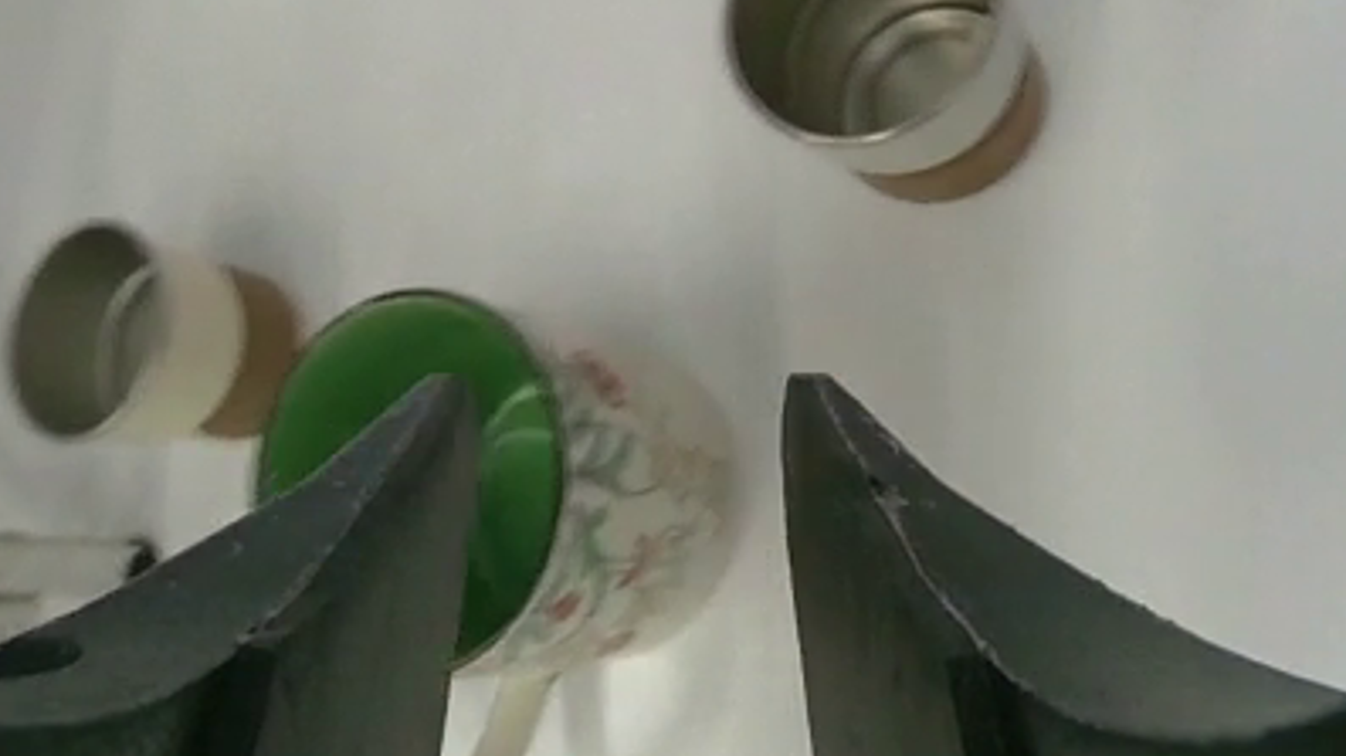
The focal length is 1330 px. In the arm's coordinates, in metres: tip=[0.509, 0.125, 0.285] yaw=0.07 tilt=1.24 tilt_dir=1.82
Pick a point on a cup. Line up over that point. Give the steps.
Cup: pixel (879, 49)
Spot straight below the gripper: (1053, 566)
Offset right in the image ≈ -0.034 m
Offset up in the image ≈ 0.155 m
Image right, in the arm's axes = (cos(yaw), sin(yaw)) = (cos(0.07), sin(0.07)) = (0.998, 0.070)
Image up, in the arm's axes = (-sin(yaw), cos(yaw)) = (-0.070, 0.998)
Move = offset right · image right + offset up · image up = -0.034 · (0.998, 0.070) + 0.155 · (-0.070, 0.998) = (-0.045, 0.152) m
Target = tip + move = (0.509, 0.125) + (-0.045, 0.152) = (0.464, 0.277) m
Length of the move = √((-0.045)² + 0.152²) = 0.159 m
Lined up before moving (within 0.02 m)? 0.159 ≥ 0.02, so no
